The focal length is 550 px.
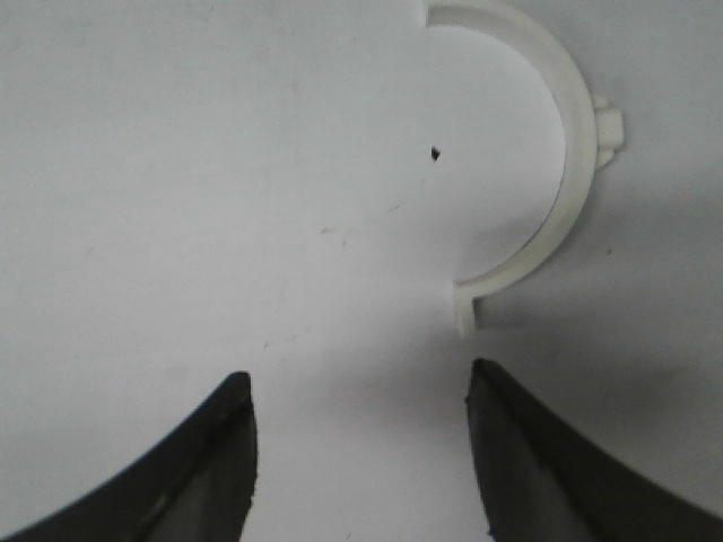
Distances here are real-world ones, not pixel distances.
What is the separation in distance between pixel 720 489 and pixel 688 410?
0.04m

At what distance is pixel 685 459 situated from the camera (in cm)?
24.5

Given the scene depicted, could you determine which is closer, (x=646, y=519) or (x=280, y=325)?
(x=646, y=519)

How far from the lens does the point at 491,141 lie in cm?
24.9

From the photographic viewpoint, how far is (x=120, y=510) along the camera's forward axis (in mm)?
68

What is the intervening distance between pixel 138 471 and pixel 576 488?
58 millimetres

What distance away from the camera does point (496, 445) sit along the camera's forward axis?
97 millimetres

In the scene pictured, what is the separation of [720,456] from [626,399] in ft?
0.15

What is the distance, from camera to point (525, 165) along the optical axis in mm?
248

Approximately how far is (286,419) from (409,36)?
0.18 m

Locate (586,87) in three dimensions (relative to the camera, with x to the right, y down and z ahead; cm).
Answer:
(10.1, -7.5, 24.7)

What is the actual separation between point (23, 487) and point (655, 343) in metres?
0.30

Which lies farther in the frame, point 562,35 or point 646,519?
point 562,35

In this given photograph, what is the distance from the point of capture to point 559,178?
0.25 m

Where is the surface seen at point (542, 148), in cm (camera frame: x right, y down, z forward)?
(8.2, -4.9, 24.8)

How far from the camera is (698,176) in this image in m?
0.24

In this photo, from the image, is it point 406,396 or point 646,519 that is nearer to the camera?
point 646,519

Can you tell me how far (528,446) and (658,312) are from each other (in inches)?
7.73

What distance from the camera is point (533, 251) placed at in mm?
246

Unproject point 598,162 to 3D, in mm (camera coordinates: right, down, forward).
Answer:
(105, -42, 244)

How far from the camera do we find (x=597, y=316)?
24.7 cm
